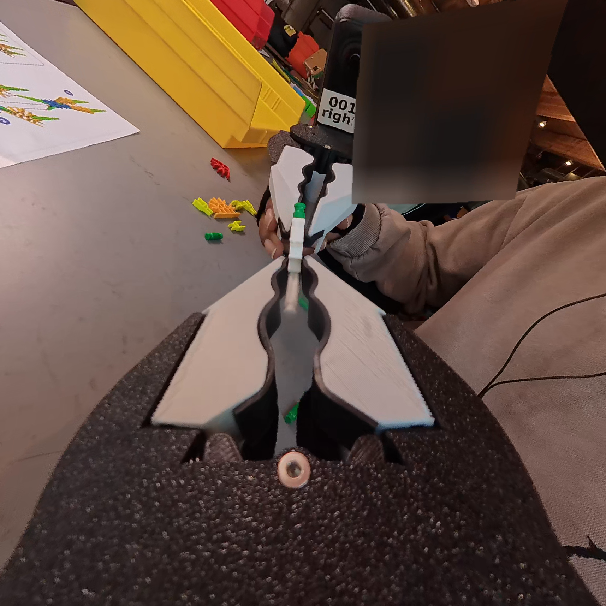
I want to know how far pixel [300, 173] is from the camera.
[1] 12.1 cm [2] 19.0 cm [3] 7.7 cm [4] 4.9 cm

2

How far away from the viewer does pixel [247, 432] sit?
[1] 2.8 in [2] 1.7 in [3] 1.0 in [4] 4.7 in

1

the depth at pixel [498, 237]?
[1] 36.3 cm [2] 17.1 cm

1

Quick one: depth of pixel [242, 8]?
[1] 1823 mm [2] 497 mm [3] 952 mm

2

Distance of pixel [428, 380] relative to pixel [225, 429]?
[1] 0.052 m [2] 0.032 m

1

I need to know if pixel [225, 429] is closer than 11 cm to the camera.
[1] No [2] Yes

2

